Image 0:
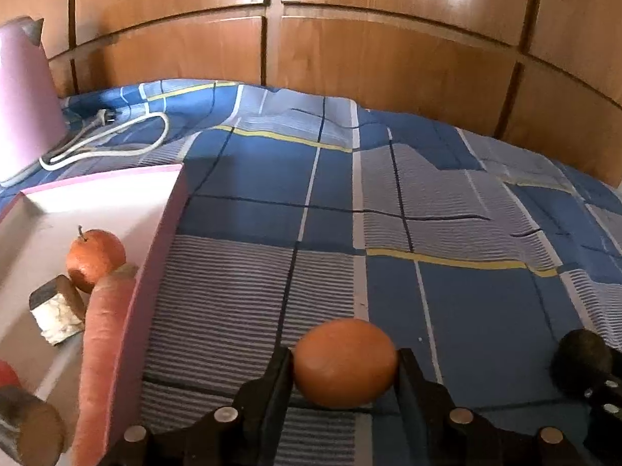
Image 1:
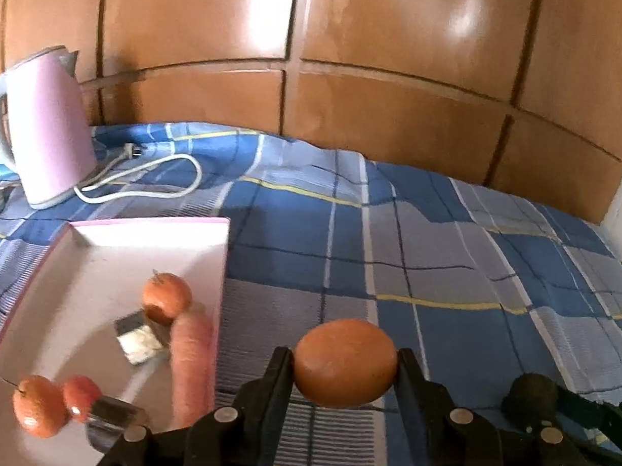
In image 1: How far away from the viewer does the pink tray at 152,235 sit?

258 millimetres

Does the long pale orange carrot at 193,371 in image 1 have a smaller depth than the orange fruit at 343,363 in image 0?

nope

